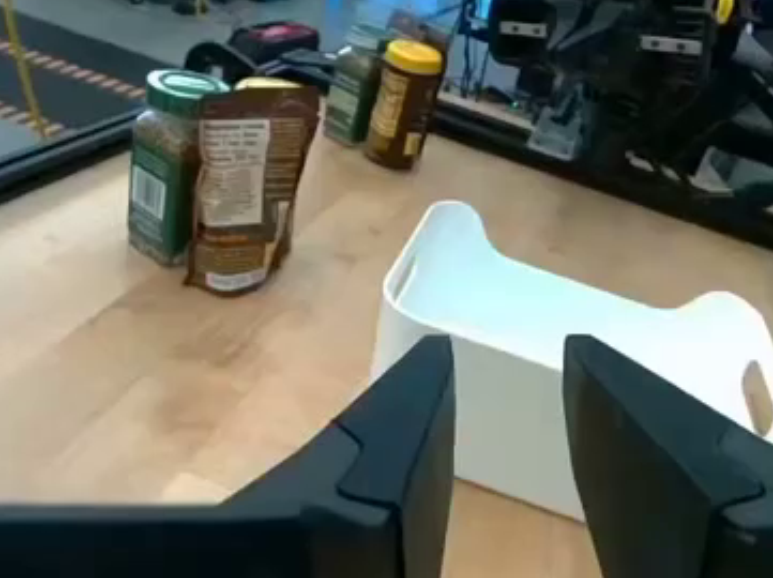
- how far is the green lid located at (176, 86) in front of gripper along the direction its pointing
Answer in cm. Round it. Leave out the unit.
= 28
- find the forward offset of the white tray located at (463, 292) from the fingertips along the gripper's pointing direction
Answer in cm. Round it. Leave out the unit.
= 28
- Would the gripper have to move left or right to meet the green lid located at (176, 86)?
= left
- tell me up or down in the wrist image to point at the green lid located at (176, 86)
= up
